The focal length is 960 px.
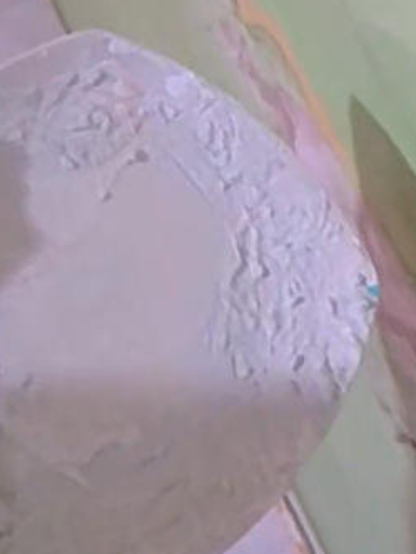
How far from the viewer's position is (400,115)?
0.543 metres

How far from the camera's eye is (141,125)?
1.595 ft

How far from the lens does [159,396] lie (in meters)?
0.462

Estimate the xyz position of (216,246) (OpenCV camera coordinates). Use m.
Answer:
(0.004, -0.016, 0.483)

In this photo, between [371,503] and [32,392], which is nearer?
[32,392]

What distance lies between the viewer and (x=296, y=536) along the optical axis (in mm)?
1495

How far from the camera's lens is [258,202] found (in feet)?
1.597

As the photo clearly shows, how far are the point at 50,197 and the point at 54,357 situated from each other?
0.078 m

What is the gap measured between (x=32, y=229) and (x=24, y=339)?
0.054 metres

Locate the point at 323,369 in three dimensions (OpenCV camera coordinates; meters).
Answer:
(0.054, 0.043, 0.466)

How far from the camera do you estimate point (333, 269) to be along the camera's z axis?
474mm

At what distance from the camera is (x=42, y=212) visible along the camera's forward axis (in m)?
0.475

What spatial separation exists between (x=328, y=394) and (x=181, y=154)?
0.138 metres

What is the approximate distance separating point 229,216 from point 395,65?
135 millimetres

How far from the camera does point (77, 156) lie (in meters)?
0.480

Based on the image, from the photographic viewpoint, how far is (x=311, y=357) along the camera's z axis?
470mm

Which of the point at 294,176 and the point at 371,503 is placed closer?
the point at 294,176

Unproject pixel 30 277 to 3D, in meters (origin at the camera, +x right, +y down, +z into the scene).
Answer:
(-0.085, 0.000, 0.468)

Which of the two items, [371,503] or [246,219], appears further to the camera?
[371,503]

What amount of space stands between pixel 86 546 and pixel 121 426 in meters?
0.053

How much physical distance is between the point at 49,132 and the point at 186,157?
0.230ft
